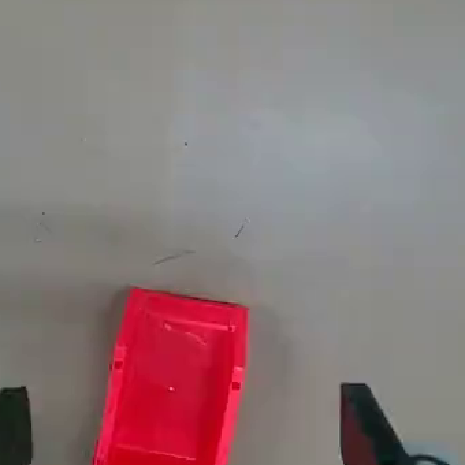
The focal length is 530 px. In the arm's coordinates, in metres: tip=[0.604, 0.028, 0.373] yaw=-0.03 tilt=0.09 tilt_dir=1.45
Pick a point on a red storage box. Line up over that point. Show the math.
Red storage box: pixel (177, 379)
Where the gripper would land: (209, 249)
Gap right in the image ≈ -0.032 m
Gap up in the image ≈ -0.128 m
Image right, in the arm's axes = (cos(yaw), sin(yaw)) = (cos(-0.03), sin(-0.03)) = (1.000, -0.030)
Image up, in the arm's axes = (-sin(yaw), cos(yaw)) = (0.030, 1.000)
Move = gap right * image right + gap up * image up = -0.032 * (1.000, -0.030) + (-0.128) * (0.030, 1.000) = (-0.036, -0.127) m
Goal = tip + move = (0.604, 0.028) + (-0.036, -0.127) = (0.568, -0.099) m
Length of the move = sqrt((-0.036)^2 + (-0.127)^2) = 0.132 m
Lined up to begin with (within 0.02 m)? 0.132 >= 0.02, so no
